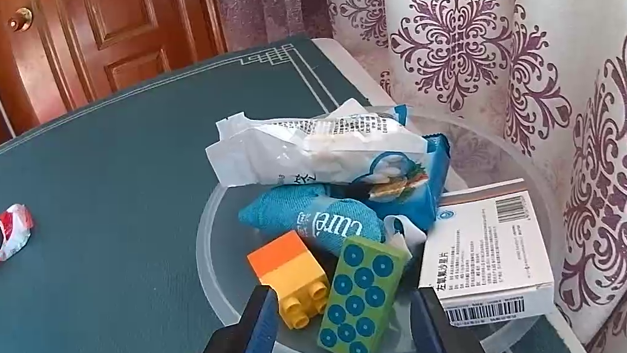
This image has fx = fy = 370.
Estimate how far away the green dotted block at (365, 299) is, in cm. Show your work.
Actual size ~ 3.2 cm
Endpoints: (329, 289), (393, 307)
Apparent size = sqrt((393 - 329)**2 + (307 - 289)**2) = 66 px
Distance from the camera = focal length * actual size / apparent size = 370 * 3.2 / 66 = 17.9 cm
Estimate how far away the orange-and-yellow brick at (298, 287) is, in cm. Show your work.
Actual size ~ 4.8 cm
Endpoints: (270, 241), (316, 316)
Apparent size = sqrt((316 - 270)**2 + (316 - 241)**2) = 88 px
Distance from the camera = focal length * actual size / apparent size = 370 * 4.8 / 88 = 20.2 cm
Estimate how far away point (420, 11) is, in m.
0.29
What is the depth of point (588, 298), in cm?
16.1
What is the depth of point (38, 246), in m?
0.26
